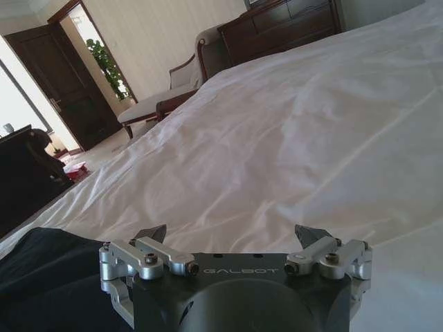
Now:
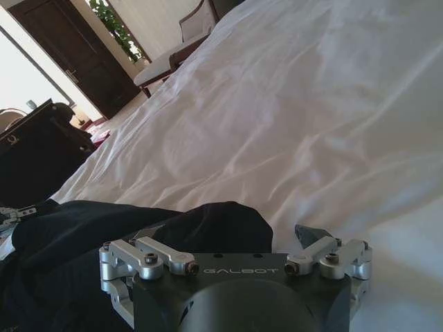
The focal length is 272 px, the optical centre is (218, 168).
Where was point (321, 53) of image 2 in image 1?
[284, 133]
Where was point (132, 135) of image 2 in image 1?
[116, 178]
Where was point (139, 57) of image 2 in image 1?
[126, 95]
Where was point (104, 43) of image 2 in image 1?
[94, 79]
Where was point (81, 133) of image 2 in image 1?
[55, 162]
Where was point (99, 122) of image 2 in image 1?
[75, 153]
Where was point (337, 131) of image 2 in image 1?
[287, 200]
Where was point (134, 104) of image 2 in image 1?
[114, 140]
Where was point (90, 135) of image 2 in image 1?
[63, 164]
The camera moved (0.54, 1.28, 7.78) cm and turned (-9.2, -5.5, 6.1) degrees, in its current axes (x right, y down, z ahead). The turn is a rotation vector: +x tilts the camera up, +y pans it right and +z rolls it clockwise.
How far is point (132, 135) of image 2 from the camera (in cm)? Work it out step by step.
Same point in image 1: (116, 178)
Lens distortion: small
With the camera's turn undone = (116, 178) rotated by (9.2, 5.5, -6.1) degrees = (144, 144)
Disparity in x = 144 - 132 = 12 px
Pixels from centre = 144 - 218 = -74 px
Depth = (focal length * move right - pixels from centre * move ahead) / disparity = (272 * 0.54 - (-74) * 7.78) / 12 = (146.88 - (-575.72)) / 12 = 722.6 / 12 = 60.2 cm
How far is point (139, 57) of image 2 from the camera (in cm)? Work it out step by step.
Same point in image 1: (126, 95)
Lens distortion: small
With the camera's turn undone = (126, 95) rotated by (9.2, 5.5, -6.1) degrees = (140, 58)
Disparity in x = 140 - 139 = 1 px, too small to triangulate
Depth ~ 507.5 cm
